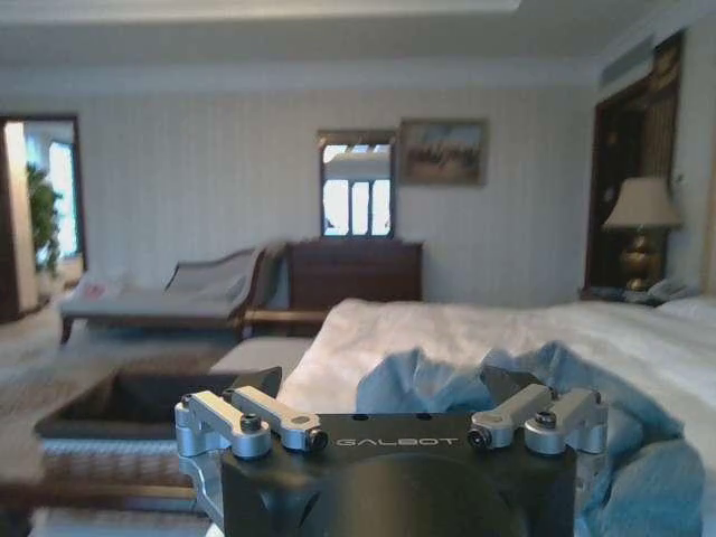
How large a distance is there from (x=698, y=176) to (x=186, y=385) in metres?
3.002

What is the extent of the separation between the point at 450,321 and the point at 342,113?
2805mm

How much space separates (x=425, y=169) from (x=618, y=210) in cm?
173.3

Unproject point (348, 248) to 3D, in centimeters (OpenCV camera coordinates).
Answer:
(-9.2, -21.5, 370.1)

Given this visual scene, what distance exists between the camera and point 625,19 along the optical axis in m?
3.138

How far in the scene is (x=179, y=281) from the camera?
417.3cm

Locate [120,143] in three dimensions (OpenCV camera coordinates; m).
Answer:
(-2.278, -1.247, 4.167)

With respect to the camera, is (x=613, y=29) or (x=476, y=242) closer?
(x=613, y=29)

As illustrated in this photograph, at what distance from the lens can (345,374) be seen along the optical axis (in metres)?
1.217

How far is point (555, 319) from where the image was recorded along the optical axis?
2008 millimetres

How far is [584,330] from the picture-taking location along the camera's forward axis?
5.667 feet

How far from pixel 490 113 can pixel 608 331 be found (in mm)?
2921

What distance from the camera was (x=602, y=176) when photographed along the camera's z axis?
384.3 cm

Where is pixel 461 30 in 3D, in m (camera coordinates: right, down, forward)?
(0.776, -1.857, 3.329)

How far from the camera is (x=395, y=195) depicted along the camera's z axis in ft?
13.440

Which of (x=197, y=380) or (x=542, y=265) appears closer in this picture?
(x=197, y=380)

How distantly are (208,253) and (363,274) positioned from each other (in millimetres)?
1589

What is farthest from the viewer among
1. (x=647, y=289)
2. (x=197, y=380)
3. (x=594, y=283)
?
(x=594, y=283)

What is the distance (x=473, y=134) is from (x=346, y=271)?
1722 mm

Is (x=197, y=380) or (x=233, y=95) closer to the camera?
(x=197, y=380)

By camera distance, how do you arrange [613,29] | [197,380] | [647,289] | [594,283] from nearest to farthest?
[197,380] → [647,289] → [613,29] → [594,283]

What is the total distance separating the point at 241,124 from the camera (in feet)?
13.428

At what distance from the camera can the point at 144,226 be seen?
4.246 m
